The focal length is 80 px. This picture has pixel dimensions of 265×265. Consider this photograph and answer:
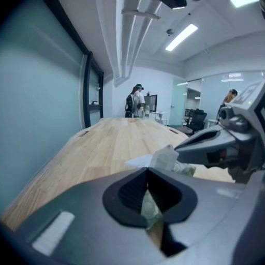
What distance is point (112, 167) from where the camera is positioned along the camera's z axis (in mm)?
238

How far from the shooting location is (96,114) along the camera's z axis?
69.92 inches

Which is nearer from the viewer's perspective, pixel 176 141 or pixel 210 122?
pixel 176 141

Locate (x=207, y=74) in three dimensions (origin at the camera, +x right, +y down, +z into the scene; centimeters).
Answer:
(272.4, -222.9, 166.7)

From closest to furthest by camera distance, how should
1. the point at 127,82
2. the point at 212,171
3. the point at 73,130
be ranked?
the point at 212,171
the point at 73,130
the point at 127,82

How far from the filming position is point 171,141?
417 millimetres

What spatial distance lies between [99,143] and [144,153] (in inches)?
9.19

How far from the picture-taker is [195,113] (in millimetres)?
2277

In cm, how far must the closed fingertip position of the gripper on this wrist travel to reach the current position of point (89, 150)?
30.9

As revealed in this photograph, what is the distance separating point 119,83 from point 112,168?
10.361 feet

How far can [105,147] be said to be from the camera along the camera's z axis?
0.359 meters

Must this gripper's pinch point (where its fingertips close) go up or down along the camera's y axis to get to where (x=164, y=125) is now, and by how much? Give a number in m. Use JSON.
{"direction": "up", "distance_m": 0.117}

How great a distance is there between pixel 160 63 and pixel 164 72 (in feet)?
1.585

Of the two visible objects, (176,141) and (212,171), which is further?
(176,141)

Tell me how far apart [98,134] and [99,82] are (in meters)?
1.818

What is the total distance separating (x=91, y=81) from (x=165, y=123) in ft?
9.903

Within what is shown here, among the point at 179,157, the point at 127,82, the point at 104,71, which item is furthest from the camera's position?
the point at 127,82

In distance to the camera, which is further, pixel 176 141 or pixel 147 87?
pixel 147 87

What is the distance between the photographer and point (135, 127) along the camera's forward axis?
0.665 meters

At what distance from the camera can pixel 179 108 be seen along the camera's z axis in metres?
3.247

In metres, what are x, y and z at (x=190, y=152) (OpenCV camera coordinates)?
(0.084, 0.032, 0.094)

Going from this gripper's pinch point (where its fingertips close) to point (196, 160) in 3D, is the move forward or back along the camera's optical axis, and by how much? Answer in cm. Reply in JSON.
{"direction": "back", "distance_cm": 1.9}

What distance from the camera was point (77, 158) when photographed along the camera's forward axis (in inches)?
10.85

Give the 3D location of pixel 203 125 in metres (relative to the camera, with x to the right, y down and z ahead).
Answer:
(2.302, -0.202, 1.898)

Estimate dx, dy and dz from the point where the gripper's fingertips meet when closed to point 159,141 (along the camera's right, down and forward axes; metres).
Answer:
(0.120, 0.002, 0.307)

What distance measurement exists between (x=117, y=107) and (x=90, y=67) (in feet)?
6.616

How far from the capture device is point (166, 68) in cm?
260.9
